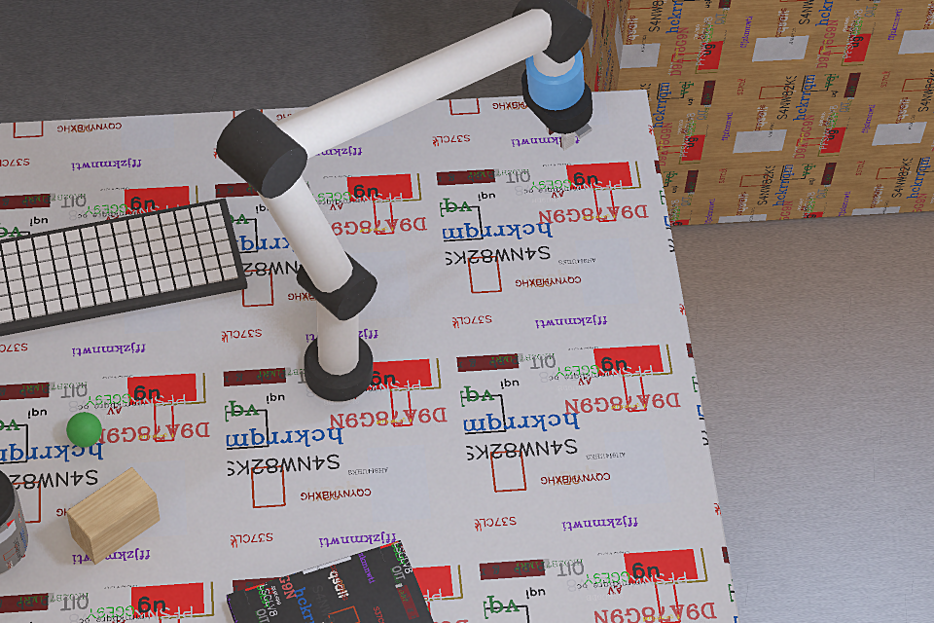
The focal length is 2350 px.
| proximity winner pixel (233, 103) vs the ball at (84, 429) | The ball at (84, 429) |
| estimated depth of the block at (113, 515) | 2.54 m |
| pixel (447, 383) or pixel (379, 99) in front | Pixel (379, 99) |
